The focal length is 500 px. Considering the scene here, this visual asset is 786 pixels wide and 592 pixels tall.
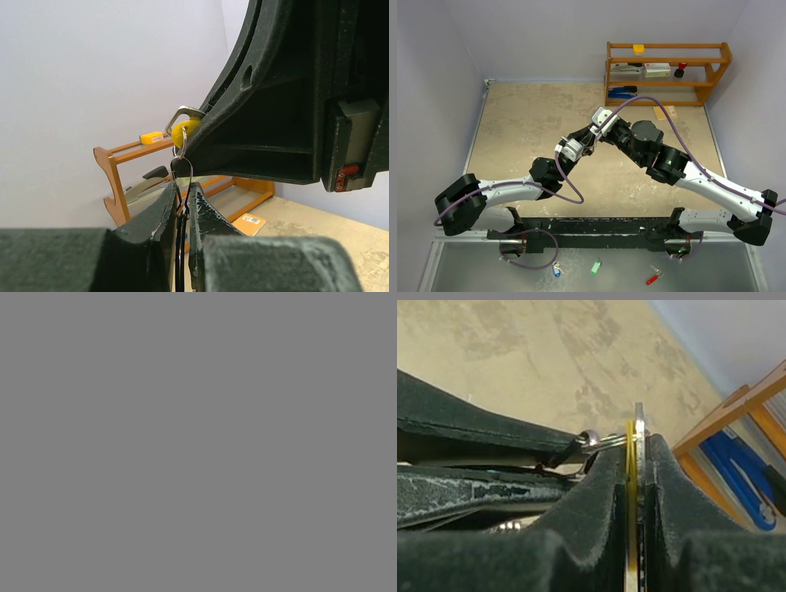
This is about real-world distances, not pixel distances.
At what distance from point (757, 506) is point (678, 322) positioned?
0.297 m

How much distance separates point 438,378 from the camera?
53.4 cm

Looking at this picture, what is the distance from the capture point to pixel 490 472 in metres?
0.132

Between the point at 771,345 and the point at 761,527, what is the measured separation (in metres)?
0.250

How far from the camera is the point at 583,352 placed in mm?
638

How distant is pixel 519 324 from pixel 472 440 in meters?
0.502

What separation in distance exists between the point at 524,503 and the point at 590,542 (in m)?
0.065

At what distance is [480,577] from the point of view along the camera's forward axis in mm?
34

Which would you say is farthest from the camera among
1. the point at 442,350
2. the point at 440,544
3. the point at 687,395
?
the point at 687,395

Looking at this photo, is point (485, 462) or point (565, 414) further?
point (565, 414)

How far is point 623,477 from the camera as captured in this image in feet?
0.357

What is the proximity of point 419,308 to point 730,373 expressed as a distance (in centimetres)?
44.1

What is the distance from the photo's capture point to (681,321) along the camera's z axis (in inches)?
29.14

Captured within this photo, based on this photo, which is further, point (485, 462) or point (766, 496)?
point (766, 496)

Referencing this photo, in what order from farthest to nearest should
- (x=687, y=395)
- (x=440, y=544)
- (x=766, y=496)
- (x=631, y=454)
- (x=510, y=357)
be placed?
(x=687, y=395)
(x=766, y=496)
(x=510, y=357)
(x=631, y=454)
(x=440, y=544)

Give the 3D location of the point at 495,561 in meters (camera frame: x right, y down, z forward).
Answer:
(-0.006, 0.008, 0.035)

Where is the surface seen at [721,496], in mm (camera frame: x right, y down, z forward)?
(165, 63, 628)

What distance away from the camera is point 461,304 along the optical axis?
0.581m

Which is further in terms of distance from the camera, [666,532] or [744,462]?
[744,462]

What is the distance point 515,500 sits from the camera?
0.443 feet

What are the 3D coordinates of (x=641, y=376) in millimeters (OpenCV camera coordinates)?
(67, -94, 667)

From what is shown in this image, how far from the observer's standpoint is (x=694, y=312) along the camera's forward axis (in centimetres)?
72.3
